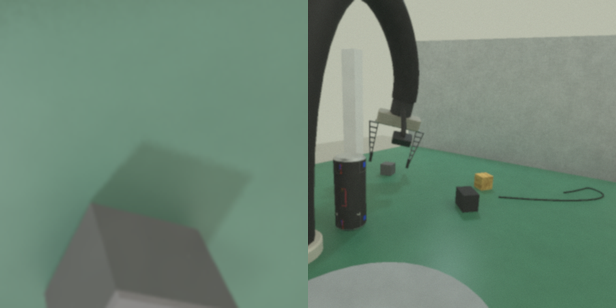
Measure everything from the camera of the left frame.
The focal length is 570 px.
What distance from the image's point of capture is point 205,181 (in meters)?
0.160

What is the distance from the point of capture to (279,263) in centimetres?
18.7

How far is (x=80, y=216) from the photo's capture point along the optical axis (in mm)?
155

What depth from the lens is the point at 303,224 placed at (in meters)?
0.180

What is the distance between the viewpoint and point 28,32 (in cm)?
12.4
